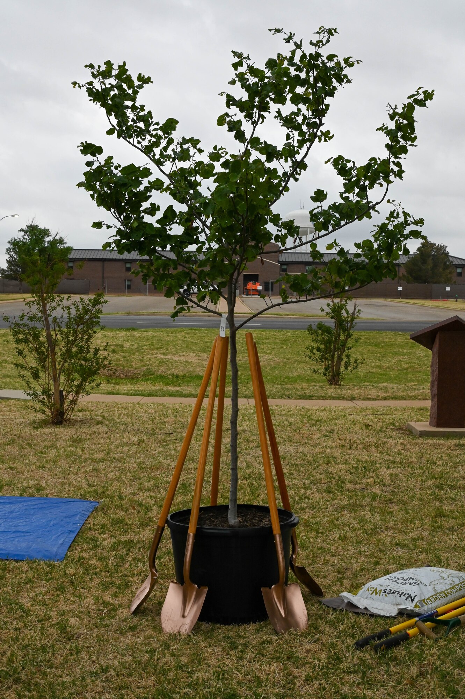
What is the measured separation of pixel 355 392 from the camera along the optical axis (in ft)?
40.5

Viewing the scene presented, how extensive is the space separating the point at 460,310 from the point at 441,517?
33.7 m

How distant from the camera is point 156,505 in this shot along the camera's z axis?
560 centimetres

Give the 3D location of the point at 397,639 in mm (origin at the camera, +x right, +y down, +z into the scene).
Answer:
(765, 1343, 3221)

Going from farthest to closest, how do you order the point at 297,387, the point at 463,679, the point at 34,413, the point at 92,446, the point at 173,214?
the point at 297,387
the point at 34,413
the point at 92,446
the point at 173,214
the point at 463,679

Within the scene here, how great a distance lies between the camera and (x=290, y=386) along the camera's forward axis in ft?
42.7

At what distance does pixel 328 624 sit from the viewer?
3.50 meters

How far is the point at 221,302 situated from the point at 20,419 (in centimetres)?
3117

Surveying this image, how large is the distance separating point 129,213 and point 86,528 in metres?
2.48

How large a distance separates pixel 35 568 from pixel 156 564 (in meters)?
0.75

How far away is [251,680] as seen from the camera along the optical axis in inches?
116

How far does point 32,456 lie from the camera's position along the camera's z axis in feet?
23.3

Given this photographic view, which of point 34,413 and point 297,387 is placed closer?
point 34,413

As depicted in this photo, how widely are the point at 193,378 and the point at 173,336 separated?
210 inches

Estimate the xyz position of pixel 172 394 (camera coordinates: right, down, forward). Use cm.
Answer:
(-102, 76, 1179)

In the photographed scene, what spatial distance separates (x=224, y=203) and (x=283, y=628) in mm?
2059

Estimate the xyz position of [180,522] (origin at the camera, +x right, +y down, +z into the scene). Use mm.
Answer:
(-285, 945, 3805)

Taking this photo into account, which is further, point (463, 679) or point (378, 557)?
point (378, 557)

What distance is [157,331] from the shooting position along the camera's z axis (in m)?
20.3

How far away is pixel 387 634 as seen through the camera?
3.31 m

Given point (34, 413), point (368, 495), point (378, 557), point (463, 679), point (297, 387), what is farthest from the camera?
point (297, 387)

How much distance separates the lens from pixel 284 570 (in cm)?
338

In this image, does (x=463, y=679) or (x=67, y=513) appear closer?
(x=463, y=679)
